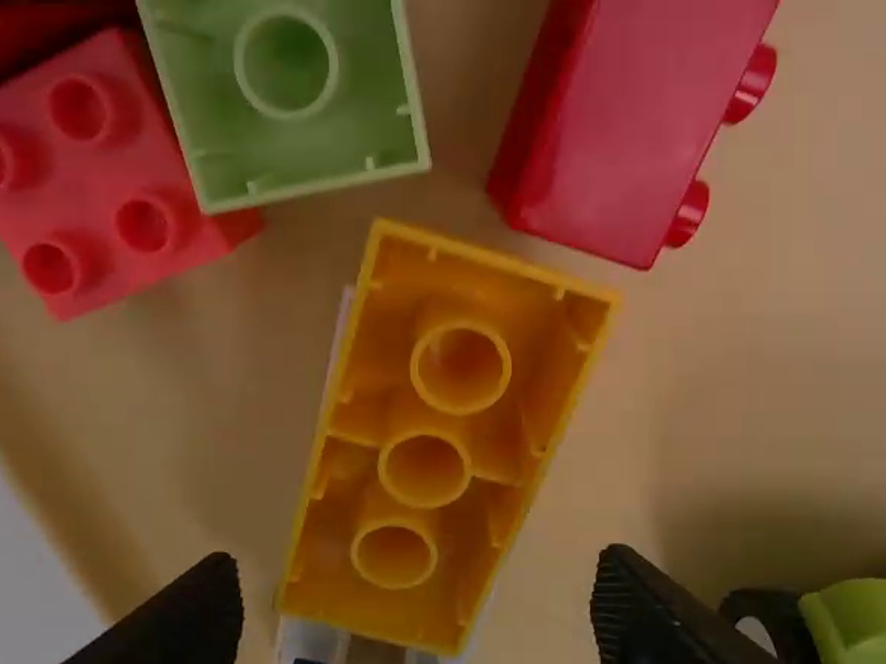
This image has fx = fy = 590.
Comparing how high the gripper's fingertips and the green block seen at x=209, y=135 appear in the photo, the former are lower.
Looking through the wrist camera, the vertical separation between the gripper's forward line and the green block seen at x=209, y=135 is 6.6 cm up.
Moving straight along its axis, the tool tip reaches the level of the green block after 1.6 cm.
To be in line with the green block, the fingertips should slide 2.9 cm left.
